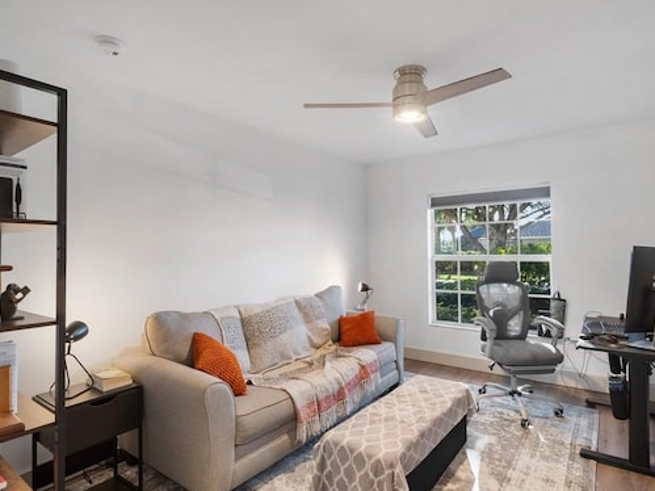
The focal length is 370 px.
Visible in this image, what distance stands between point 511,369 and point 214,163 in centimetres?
301

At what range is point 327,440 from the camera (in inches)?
73.7

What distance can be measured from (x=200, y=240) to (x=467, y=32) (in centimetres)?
241

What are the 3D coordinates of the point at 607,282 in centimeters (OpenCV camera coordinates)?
(267, 36, 338)

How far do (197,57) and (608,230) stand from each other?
3743mm

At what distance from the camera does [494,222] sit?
4.13 metres

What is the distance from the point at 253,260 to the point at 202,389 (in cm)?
176

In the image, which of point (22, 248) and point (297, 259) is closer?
point (22, 248)

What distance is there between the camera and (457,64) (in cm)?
229

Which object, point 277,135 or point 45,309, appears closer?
point 45,309

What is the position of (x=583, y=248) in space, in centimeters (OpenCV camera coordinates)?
(252, 3, 351)

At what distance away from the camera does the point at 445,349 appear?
435cm

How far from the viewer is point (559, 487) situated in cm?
200

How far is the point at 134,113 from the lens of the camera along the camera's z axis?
2.78 metres

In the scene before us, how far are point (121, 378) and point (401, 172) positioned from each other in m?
3.77

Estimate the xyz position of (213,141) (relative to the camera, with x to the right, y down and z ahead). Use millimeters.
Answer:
(-967, -889, 3264)

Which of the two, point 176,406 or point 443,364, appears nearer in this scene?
point 176,406

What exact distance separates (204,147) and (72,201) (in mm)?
1087

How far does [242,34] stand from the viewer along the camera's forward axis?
2.03 metres

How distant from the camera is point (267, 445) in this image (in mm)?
2181

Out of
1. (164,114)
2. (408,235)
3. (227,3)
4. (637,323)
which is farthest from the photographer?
(408,235)

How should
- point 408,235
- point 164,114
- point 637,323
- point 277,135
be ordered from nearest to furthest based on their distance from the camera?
point 637,323 → point 164,114 → point 277,135 → point 408,235

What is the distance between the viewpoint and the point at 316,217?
169 inches
